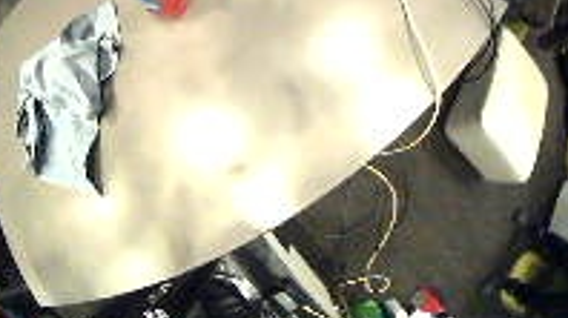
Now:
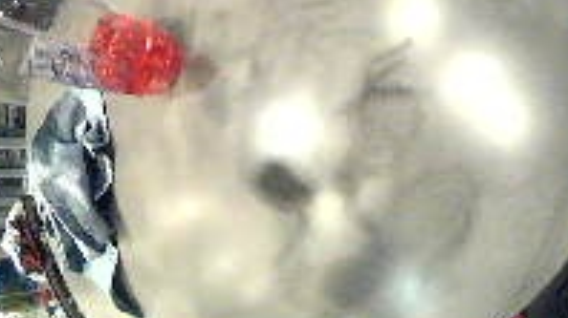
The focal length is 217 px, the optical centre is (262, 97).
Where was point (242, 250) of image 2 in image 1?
[206, 91]
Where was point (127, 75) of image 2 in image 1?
out of view
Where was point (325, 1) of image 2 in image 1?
out of view
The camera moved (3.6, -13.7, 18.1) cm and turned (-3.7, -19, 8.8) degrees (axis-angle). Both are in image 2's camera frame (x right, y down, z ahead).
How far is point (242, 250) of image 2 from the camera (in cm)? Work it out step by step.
Same point in image 1: (206, 91)
Lens distortion: too large to triangulate
Depth: about 13.8 cm
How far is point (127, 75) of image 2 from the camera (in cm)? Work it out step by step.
Same point in image 1: out of view, so can't triangulate
Depth: about 13.6 cm
